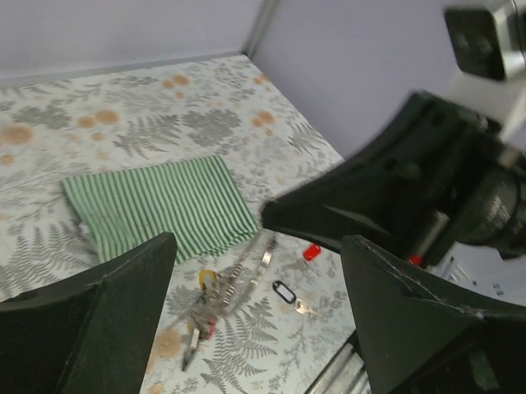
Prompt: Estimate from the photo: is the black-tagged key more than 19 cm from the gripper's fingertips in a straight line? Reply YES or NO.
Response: YES.

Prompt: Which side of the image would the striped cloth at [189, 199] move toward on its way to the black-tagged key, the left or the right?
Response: Right.

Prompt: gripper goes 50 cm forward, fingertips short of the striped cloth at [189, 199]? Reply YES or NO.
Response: NO.

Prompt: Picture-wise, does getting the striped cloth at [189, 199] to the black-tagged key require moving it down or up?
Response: Down.

